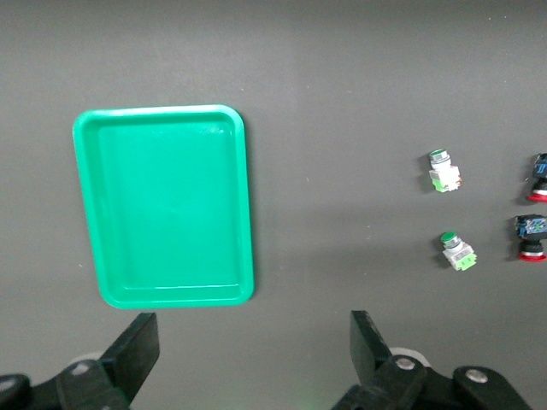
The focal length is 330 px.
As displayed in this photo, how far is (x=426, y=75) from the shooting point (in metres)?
0.510

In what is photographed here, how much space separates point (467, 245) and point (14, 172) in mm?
763

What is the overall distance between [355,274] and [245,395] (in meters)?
0.322

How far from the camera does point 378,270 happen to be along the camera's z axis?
0.582 meters

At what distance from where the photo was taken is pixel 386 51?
502 mm

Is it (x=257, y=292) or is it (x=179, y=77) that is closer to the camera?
(x=179, y=77)

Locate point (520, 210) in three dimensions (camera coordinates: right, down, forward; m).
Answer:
(0.416, 0.003, 0.557)

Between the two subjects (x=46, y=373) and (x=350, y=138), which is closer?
(x=350, y=138)

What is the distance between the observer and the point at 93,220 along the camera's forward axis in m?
0.535

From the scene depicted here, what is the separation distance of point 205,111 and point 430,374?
1.555ft

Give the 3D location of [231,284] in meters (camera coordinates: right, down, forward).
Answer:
(-0.080, 0.134, 0.588)

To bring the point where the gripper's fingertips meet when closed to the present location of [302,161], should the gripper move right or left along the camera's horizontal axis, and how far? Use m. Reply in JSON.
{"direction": "right", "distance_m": 0.053}

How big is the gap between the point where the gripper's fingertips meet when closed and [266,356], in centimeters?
50.5

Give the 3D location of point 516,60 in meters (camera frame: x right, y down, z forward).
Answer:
(0.369, -0.228, 0.504)

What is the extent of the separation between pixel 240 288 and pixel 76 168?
33.8 cm

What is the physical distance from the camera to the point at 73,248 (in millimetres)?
575

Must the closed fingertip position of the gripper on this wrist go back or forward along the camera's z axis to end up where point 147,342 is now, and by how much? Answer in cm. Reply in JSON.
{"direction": "back", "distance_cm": 2.5}

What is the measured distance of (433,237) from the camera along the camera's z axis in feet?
1.866

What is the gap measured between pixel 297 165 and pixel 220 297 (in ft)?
0.852

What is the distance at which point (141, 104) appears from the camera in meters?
0.521

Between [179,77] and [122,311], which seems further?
[122,311]

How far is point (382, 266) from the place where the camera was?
1.905 feet

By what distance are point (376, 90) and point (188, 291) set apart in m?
0.460

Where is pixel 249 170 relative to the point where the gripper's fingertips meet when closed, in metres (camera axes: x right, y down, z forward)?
(-0.032, -0.125, 0.379)

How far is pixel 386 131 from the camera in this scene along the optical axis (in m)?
0.529
